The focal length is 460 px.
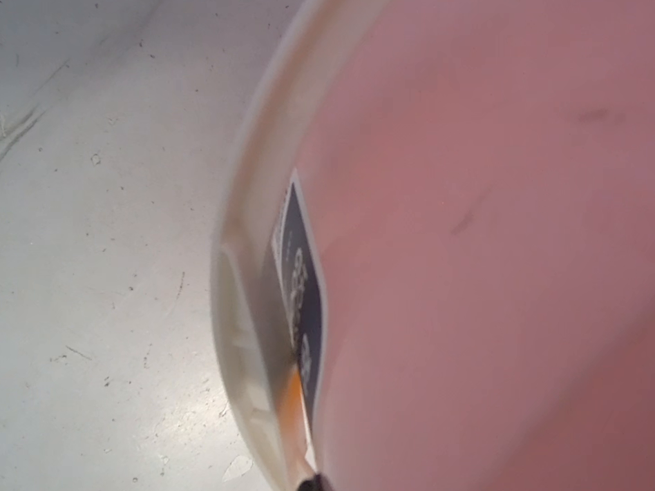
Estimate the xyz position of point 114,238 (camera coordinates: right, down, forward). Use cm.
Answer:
(-10.2, -0.3, 23.3)

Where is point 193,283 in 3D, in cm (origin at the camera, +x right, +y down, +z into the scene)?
(-6.8, 1.8, 24.6)

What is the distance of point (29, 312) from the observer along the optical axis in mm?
230

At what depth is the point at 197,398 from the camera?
25.6 cm

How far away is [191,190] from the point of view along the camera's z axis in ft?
0.780

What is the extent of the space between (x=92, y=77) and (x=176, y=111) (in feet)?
0.122

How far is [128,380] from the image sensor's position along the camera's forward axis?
0.246 meters

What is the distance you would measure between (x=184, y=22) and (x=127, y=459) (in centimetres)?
20.9

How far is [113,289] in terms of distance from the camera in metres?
0.237

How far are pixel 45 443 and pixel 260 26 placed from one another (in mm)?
221

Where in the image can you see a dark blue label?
(305, 295)

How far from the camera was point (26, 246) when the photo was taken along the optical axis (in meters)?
0.225

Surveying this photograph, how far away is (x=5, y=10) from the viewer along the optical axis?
8.20 inches

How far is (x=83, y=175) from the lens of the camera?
0.226 metres

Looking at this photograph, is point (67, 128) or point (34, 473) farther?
point (34, 473)
